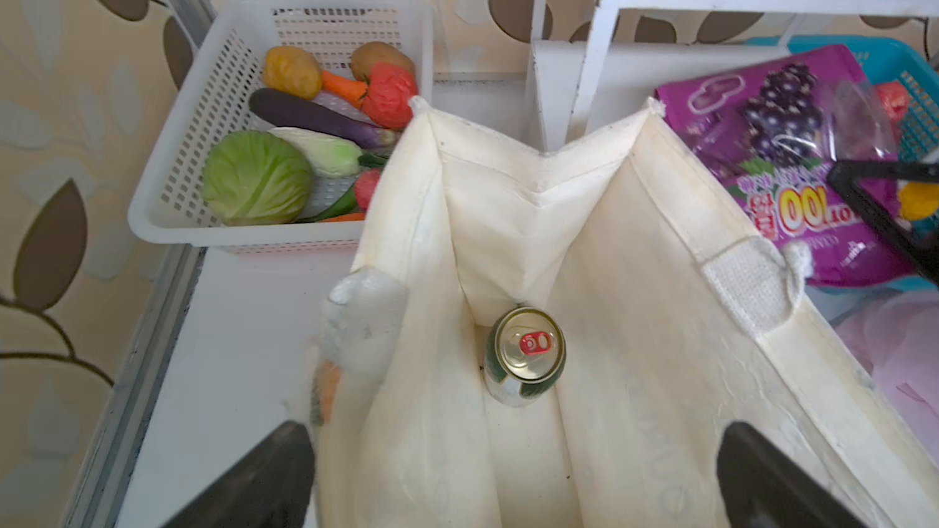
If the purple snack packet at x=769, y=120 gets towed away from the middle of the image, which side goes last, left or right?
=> left
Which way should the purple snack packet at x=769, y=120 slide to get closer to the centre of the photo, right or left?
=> left
